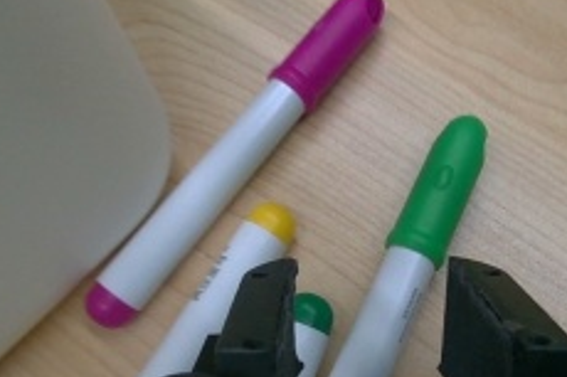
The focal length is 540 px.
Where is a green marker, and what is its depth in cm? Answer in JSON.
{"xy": [383, 326], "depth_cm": 14.3}
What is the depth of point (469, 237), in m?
0.161
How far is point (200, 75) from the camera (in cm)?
18.5
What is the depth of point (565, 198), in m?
0.162
